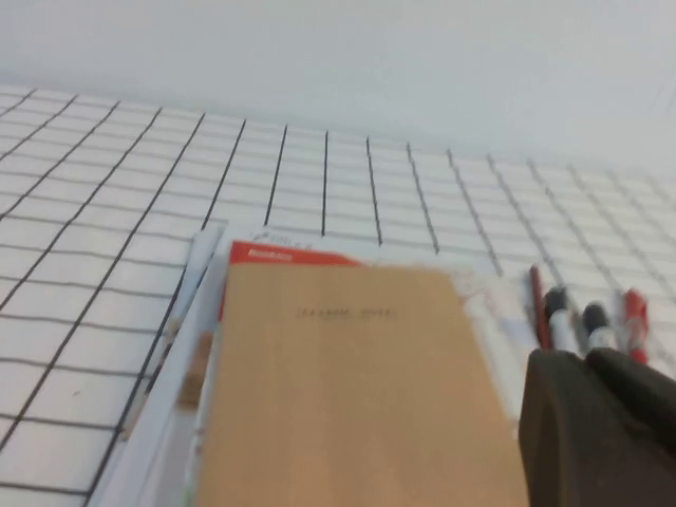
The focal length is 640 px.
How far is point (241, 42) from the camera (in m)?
0.702
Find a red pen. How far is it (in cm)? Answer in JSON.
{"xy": [635, 301], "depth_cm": 48.1}
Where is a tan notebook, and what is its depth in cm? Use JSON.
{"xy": [355, 398], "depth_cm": 30.4}
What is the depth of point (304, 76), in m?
0.719
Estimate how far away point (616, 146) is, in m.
0.750
